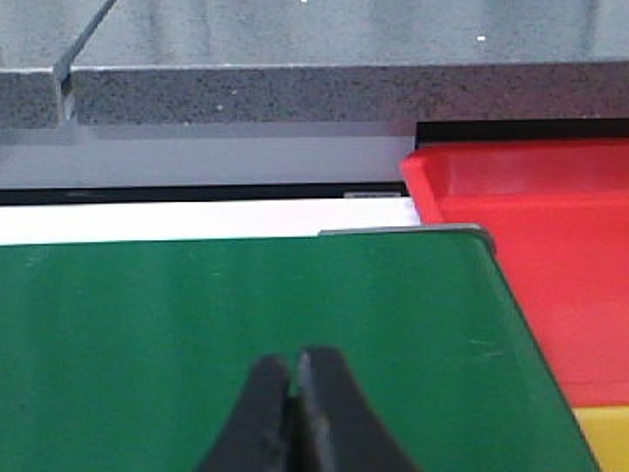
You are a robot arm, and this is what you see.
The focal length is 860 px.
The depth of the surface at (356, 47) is 54.8 centimeters.
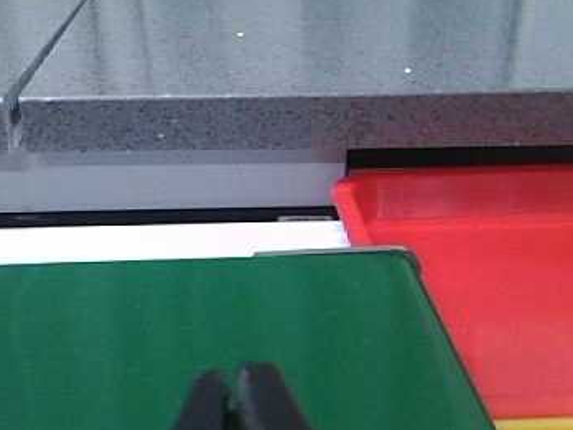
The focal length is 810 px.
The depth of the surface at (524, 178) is 56.6 centimeters.
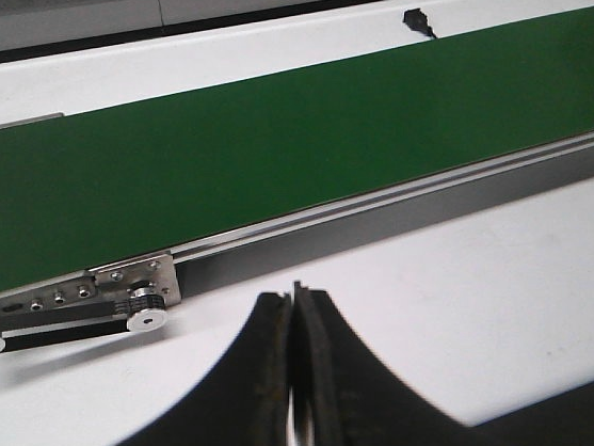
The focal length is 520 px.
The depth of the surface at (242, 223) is 36.0 centimeters.
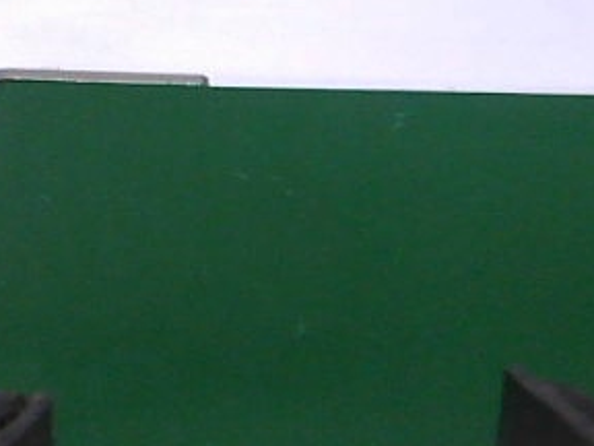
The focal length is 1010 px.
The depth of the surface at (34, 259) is 30.7 centimeters.
